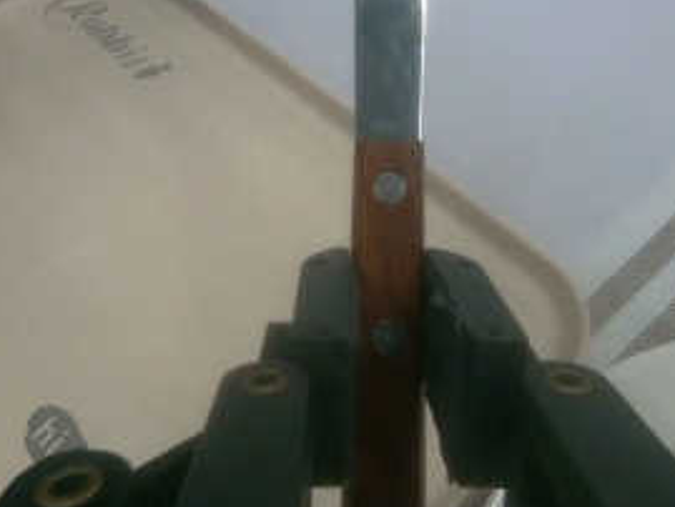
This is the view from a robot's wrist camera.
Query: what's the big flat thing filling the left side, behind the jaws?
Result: A beige tray
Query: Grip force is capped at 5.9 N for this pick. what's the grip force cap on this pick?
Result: The grip force cap is 5.9 N.
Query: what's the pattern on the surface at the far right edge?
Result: It has grey textured stripes alternating with white ones.
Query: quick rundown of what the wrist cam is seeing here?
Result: A dark gripper is holding a utensil by its brown wooden handle, with the flat metal part pointing up the frame. Behind it is a beige tray with rounded corners and some printed markings. The tray sits on a pale surface, with grey and white stripes visible at the right.
Query: camera to the handle at column 385, row 294 distance pls
A rough figure will do.
Result: About 0.09 m.
